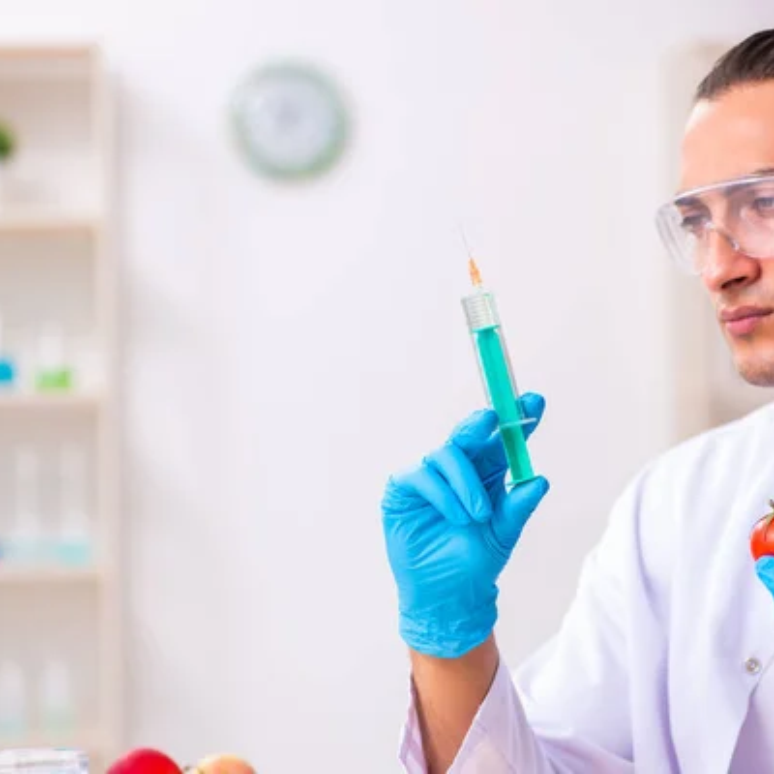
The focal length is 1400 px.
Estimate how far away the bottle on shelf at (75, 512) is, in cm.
354.1
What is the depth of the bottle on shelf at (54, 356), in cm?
341.8
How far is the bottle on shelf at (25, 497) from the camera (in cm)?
351.8
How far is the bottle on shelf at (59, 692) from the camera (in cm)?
340.2
